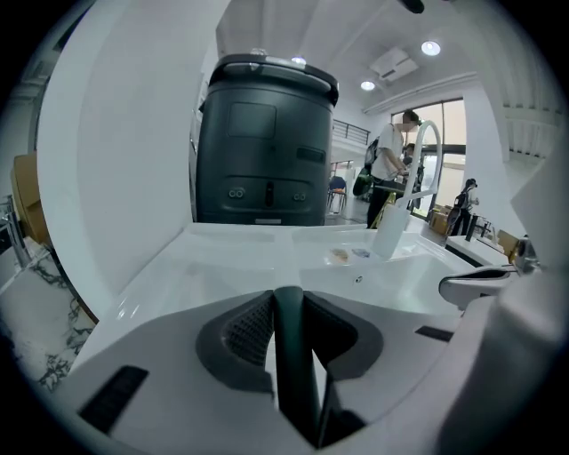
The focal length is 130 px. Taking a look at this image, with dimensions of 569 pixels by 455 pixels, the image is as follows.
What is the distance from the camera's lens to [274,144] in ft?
1.34

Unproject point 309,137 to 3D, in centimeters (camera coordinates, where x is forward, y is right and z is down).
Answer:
(43.1, 8.5, -32.1)

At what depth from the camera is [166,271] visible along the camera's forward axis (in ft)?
0.46

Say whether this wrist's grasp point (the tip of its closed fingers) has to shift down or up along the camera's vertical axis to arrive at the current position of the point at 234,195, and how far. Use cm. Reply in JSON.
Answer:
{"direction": "up", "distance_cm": 16.1}

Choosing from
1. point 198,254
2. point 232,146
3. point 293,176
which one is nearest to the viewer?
point 198,254

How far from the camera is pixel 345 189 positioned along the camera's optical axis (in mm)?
3328

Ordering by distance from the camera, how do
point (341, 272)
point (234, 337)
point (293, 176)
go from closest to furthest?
point (234, 337) → point (341, 272) → point (293, 176)

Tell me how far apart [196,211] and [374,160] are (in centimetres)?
186.9

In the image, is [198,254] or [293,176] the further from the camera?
[293,176]

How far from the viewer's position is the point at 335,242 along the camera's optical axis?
11.54 inches

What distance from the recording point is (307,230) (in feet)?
0.97

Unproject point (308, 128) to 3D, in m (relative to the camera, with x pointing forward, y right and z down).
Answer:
(0.418, 0.078, -0.351)

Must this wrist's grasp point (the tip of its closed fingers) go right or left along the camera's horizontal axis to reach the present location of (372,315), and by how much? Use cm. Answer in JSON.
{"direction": "right", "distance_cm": 4.1}

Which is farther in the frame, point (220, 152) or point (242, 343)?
point (220, 152)

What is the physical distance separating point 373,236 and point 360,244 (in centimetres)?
5.4

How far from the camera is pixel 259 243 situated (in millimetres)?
245

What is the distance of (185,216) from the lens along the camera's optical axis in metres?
0.26

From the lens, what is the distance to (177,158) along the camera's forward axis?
0.20 metres

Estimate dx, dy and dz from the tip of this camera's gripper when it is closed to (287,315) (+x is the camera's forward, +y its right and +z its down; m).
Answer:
(-0.022, -0.007, 0.012)

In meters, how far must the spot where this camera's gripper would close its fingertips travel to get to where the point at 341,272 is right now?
0.15

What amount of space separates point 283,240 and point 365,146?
7.35 m

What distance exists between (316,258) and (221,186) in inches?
15.22

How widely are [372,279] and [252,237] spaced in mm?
264

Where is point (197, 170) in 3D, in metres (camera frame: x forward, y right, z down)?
(0.412, -0.317, -0.201)

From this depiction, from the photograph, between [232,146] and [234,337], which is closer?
[234,337]

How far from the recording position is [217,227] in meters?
0.27

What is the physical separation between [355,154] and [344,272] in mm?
6919
